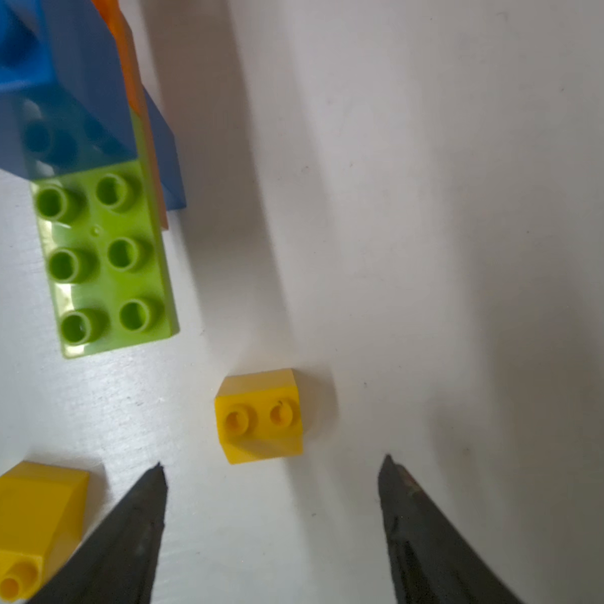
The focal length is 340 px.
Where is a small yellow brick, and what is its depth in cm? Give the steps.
Location: (261, 416)
Endpoints: (216, 422), (301, 411)
Size in pixels = √((301 - 216)² + (422 - 411)²) = 86 px
Actual size ≈ 3.2 cm
Depth = focal length × actual size / size in pixels = 340 × 3.2 / 86 = 12.7 cm
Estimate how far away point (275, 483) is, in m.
0.159
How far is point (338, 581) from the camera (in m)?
0.161
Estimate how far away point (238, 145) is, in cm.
15.3
